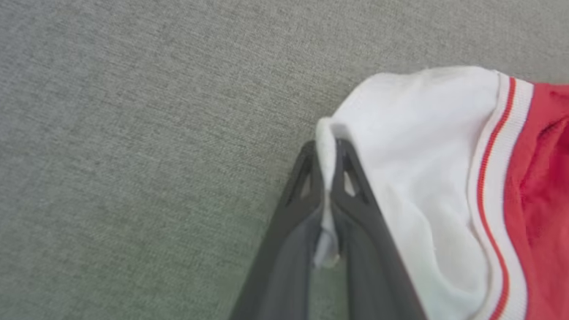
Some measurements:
[INFO] the spot at <507, 63> range from camera: 18.6 cm
[INFO] further back: the spot at <309, 205> or the spot at <102, 182>: the spot at <102, 182>
[INFO] the spot at <494, 206> → the spot at <222, 124> length: 11.1 cm
[INFO] Euclidean the spot at <102, 182>–the spot at <309, 205>: 8.3 cm
[INFO] depth at the spot at <222, 124>: 14.2 cm
